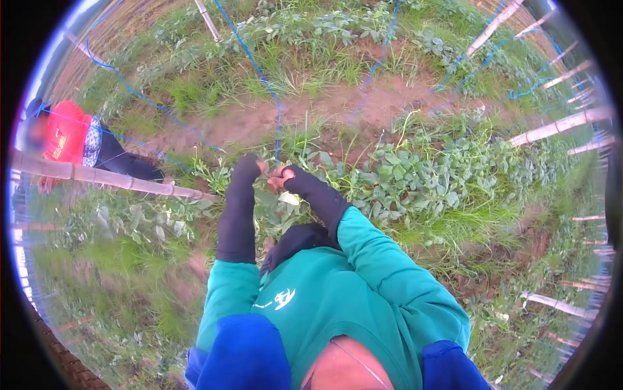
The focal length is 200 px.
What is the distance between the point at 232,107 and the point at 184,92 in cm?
45.4

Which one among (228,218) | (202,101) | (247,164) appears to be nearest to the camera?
(228,218)

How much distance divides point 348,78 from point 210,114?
3.609ft

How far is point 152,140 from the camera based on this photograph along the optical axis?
1311 mm

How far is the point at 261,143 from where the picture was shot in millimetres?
1266

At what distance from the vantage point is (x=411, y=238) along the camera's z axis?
1.147 meters

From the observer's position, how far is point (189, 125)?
131.2 centimetres

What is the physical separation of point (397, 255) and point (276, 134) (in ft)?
3.958

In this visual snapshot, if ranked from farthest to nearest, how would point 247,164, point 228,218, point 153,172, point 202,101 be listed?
point 202,101
point 153,172
point 247,164
point 228,218

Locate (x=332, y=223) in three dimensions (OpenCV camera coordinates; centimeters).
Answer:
(3.3, 5.1, 41.8)

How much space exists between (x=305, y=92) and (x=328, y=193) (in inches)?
46.63

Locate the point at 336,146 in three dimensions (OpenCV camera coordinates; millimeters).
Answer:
(127, -343, 1271)

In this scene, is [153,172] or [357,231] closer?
[357,231]

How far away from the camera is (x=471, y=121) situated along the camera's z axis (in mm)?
1073

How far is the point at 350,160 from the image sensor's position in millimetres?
1217

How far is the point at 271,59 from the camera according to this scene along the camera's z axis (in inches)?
46.72

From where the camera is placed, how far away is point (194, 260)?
1248 millimetres

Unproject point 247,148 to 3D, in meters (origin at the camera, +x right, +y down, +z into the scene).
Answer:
(-0.446, -0.330, 1.217)

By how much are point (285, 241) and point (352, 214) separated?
0.191 m

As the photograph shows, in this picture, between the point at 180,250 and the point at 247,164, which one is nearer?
the point at 247,164

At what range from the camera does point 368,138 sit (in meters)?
1.217

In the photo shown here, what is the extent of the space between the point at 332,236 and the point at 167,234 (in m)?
1.373

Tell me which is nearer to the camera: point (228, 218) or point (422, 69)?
point (228, 218)
